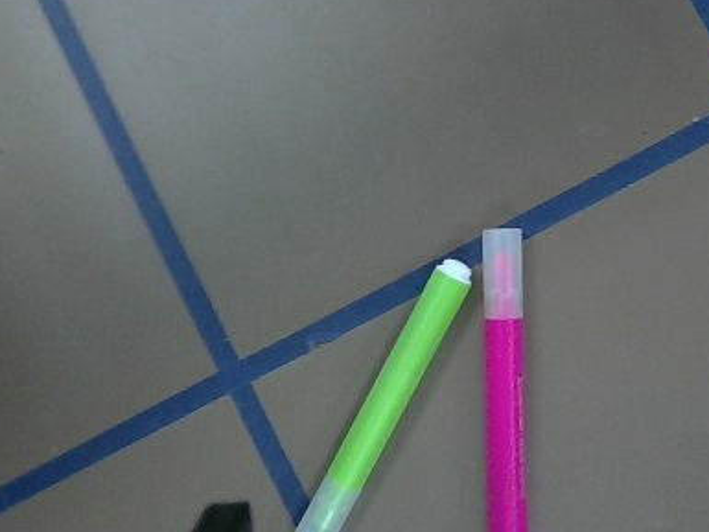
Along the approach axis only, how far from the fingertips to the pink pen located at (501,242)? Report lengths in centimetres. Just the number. 18.0
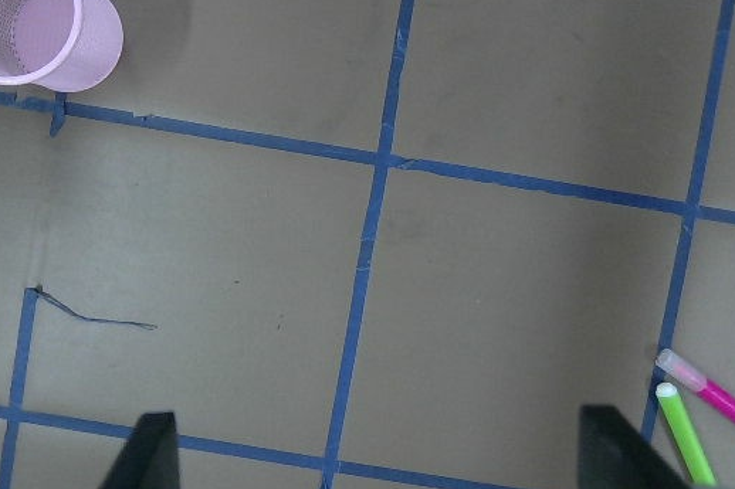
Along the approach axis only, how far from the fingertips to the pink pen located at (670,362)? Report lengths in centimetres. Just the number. 32.8
